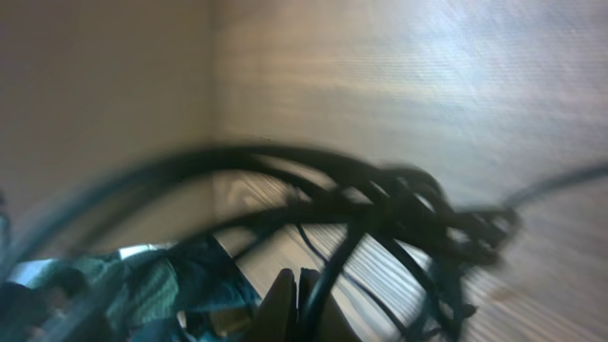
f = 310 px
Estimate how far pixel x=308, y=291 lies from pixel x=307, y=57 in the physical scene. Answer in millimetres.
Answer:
373 millimetres
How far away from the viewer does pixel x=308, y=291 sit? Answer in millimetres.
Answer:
76 millimetres
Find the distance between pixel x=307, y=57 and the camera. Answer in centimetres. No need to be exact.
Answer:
40 centimetres
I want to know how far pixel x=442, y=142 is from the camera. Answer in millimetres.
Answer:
256 millimetres
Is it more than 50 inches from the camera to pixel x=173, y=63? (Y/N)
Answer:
N
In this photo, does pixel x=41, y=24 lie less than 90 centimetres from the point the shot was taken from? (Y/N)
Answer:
Y
